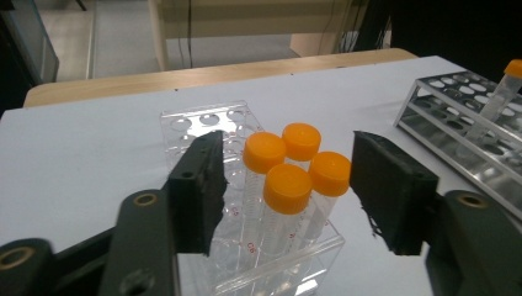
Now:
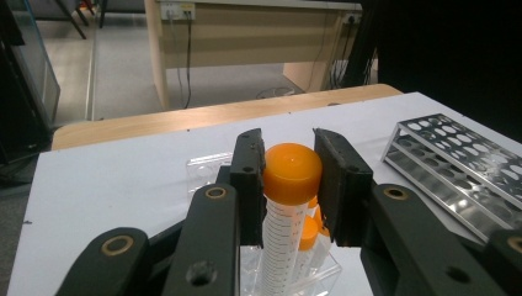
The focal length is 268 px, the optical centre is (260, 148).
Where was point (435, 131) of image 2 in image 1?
[461, 89]
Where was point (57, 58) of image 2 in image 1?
[56, 30]
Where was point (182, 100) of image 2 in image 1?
hidden
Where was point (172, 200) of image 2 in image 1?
[151, 163]
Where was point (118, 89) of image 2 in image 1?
[119, 62]
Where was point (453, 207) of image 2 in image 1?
[478, 176]
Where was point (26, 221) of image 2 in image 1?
out of view
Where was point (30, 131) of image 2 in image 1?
hidden
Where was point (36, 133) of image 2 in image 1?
hidden
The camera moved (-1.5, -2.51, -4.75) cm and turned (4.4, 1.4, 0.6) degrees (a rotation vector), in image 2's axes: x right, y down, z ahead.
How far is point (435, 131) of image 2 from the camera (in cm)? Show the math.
Same point in image 1: (461, 89)
Lens distortion: small
With the camera's turn undone = (461, 89) rotated by (-4.4, -1.4, -0.6) degrees = (448, 109)
Disparity in y = 109 - 131 = -22 px
Pixels from centre = 109 - 148 = -39 px
Depth = (focal length * move down - pixels from centre * move ahead) / disparity = (268 * (-2.51) - (-39) * (-4.75)) / (-22) = (-672.68 - 185.25) / (-22) = -857.93 / (-22) = 39.0 cm
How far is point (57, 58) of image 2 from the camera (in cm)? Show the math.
Same point in image 1: (56, 30)
Lens distortion: small
With the camera's turn undone = (56, 30) rotated by (-4.4, -1.4, -0.6) degrees = (51, 54)
Disparity in x = 51 - 57 = -6 px, too small to triangulate
Depth ≈ 236.0 cm
